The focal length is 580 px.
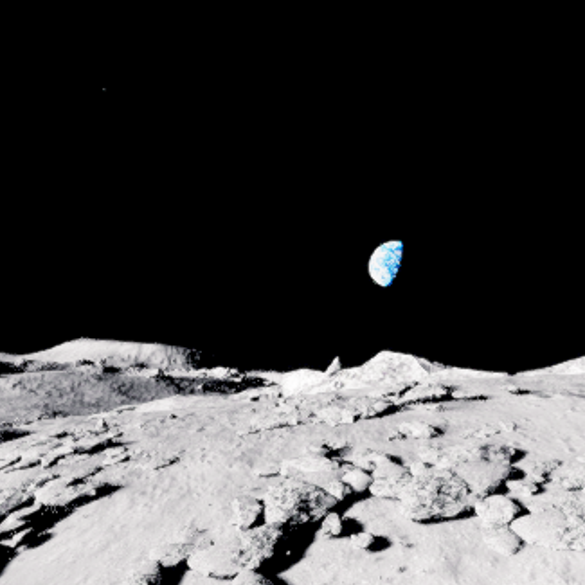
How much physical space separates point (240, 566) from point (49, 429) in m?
25.6

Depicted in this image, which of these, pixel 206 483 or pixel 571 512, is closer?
pixel 571 512

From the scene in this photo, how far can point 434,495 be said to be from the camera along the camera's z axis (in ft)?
39.2

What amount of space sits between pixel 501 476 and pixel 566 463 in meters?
1.89

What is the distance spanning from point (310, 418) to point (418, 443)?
17.6 feet

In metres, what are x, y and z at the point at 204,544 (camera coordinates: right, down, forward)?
(-1.77, 5.39, 12.20)

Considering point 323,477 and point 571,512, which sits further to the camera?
point 323,477

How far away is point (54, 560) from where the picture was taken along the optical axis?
13459mm

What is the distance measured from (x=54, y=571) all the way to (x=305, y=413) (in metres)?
9.79

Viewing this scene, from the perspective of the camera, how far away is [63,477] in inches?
729

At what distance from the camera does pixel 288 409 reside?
2166 centimetres

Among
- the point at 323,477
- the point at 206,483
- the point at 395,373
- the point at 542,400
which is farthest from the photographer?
the point at 395,373

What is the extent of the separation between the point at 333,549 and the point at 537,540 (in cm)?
408

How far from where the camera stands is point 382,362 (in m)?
30.0

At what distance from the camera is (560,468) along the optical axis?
1282 cm

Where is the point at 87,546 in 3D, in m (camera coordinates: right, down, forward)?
(-4.68, 6.02, 13.86)

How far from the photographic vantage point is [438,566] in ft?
34.1

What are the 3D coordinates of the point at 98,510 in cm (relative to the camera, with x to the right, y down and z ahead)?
(-508, 595, 1590)

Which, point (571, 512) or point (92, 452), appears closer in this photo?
point (571, 512)

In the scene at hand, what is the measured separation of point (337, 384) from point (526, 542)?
797 inches

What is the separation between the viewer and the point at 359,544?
11274mm

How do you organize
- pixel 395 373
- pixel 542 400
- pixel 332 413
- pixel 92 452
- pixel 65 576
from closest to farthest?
pixel 65 576, pixel 542 400, pixel 332 413, pixel 92 452, pixel 395 373

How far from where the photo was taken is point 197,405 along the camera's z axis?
35.6 meters
